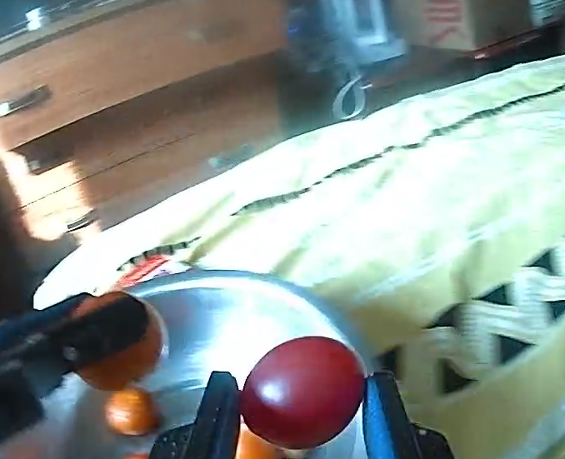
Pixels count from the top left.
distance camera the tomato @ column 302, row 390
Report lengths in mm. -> 110 mm.
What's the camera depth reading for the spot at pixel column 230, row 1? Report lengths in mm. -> 1055 mm.
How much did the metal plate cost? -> Can't tell from the photo.
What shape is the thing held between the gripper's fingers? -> It is a rounded oval.
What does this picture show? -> A gripper holds a shiny red, tomato-like object over a metal plate with orange round items, on a bed or surface covered by a pale yellow patterned cloth, with wooden drawers behind.
